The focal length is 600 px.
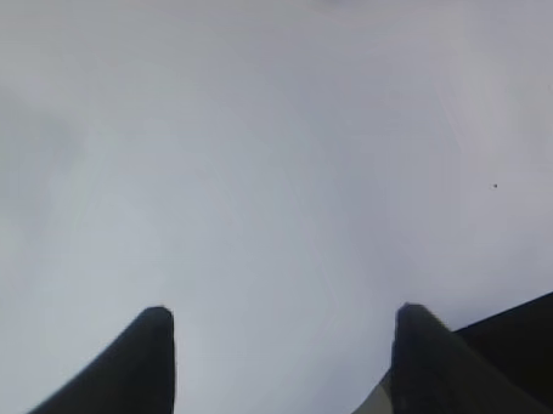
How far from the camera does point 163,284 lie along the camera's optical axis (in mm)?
327

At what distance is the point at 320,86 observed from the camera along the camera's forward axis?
0.314 metres

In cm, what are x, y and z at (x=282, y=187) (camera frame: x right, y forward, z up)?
(0.3, 32.2, 1.1)

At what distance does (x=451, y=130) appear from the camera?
321 millimetres

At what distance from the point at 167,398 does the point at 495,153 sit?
0.858 ft

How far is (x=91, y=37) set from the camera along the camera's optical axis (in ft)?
0.998

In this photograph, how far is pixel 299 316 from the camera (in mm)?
334

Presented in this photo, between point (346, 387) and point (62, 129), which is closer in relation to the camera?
point (62, 129)

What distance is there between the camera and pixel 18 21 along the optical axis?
301 mm

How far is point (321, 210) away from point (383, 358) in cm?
9.3

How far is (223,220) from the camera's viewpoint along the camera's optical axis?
1.060 feet

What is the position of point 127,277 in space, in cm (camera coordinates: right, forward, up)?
(-8.1, 32.6, -3.8)

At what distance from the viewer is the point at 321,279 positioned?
1.087 ft

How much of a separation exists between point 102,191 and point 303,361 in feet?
0.476

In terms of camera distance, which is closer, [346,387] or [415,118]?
[415,118]

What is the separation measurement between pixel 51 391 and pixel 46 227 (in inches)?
3.63

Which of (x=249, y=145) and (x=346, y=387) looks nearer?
(x=249, y=145)

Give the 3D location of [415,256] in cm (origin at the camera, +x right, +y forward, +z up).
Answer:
(7.7, 33.2, -2.8)

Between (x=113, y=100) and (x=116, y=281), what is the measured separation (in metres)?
0.097

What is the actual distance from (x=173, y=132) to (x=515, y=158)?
0.608 feet

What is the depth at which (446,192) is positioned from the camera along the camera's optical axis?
327 mm
